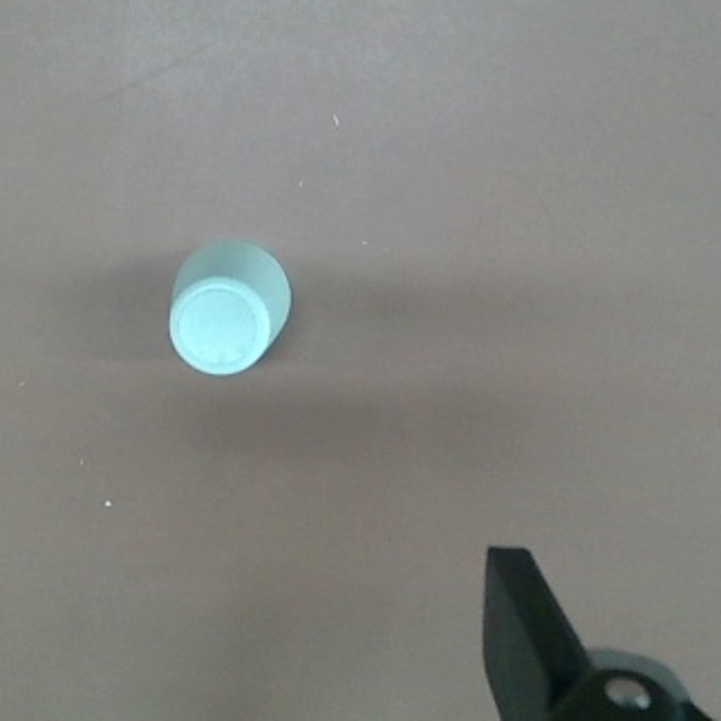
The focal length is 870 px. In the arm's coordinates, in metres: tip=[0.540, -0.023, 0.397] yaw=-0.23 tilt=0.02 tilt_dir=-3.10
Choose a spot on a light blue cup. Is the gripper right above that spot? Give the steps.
Light blue cup: at (233, 292)
Where the gripper would land: (287, 268)
Gap right in the picture ≈ -0.028 m
Gap up in the picture ≈ 0.000 m
Picture right, in the arm's axes = (cos(yaw), sin(yaw)) = (cos(-0.23), sin(-0.23)) = (0.974, -0.228)
Picture up, in the arm's axes = (-sin(yaw), cos(yaw)) = (0.228, 0.974)
Move = gap right × picture right + gap up × picture up = -0.028 × (0.974, -0.228) + 0.000 × (0.228, 0.974) = (-0.027, 0.006) m
Goal = tip + move = (0.540, -0.023) + (-0.027, 0.006) = (0.513, -0.017) m
Distance to move = √((-0.027)² + 0.006²) = 0.028 m
Lined up (within 0.02 m)? 0.028 ≥ 0.02, so no
